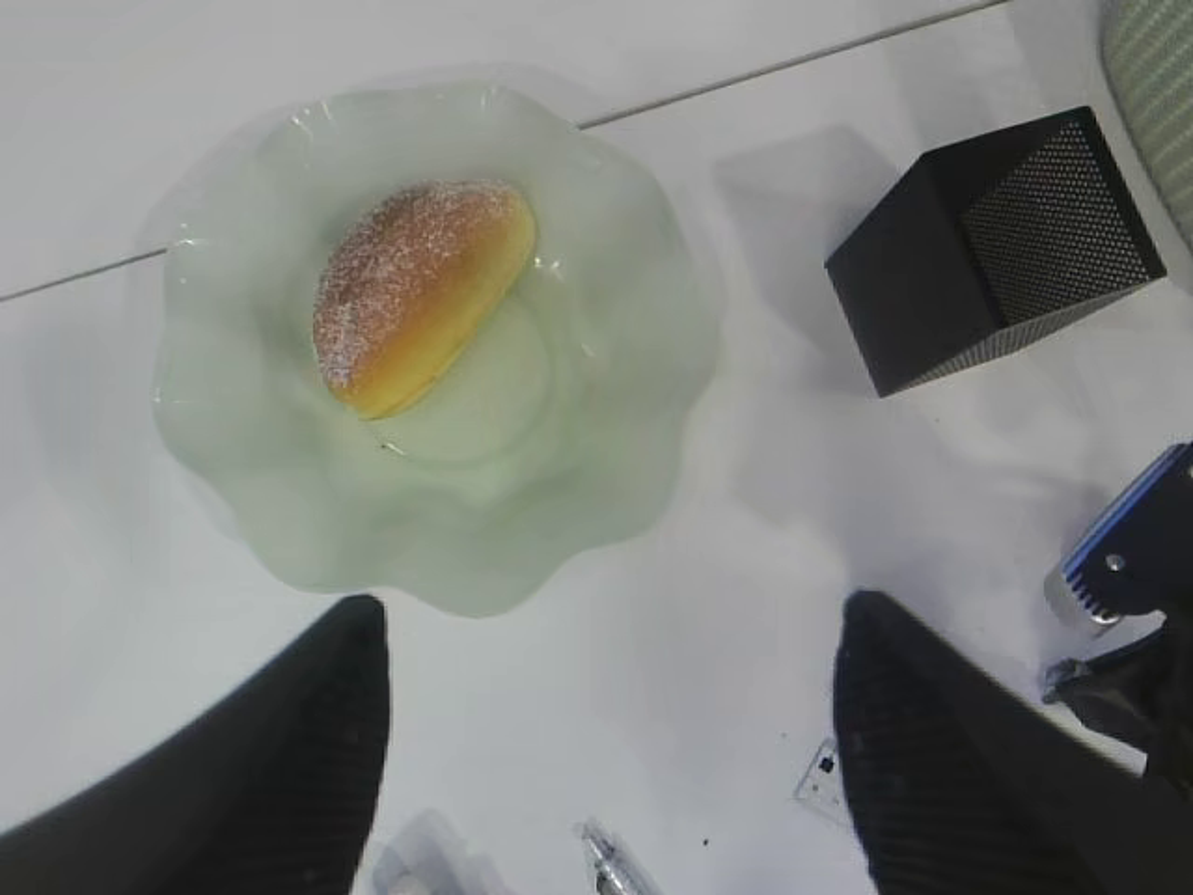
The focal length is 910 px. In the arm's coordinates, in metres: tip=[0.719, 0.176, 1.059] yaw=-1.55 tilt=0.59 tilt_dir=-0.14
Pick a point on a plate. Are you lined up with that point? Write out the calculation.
Plate: at (245, 485)
Going straight down, the gripper lands at: (535, 627)
Offset right in the image: about -0.113 m
Offset up in the image: about 0.053 m
Image right, in the arm's axes = (cos(yaw), sin(yaw)) = (cos(-1.55), sin(-1.55)) = (0.021, -1.000)
Image up, in the arm's axes = (-sin(yaw), cos(yaw)) = (1.000, 0.021)
Move = offset right * image right + offset up * image up = -0.113 * (0.021, -1.000) + 0.053 * (1.000, 0.021) = (0.051, 0.114) m
New position = tip + move = (0.719, 0.176) + (0.051, 0.114) = (0.770, 0.290) m
Length of the move = sqrt(0.051^2 + 0.114^2) = 0.125 m
Lined up (within 0.02 m)? 0.125 >= 0.02, so no
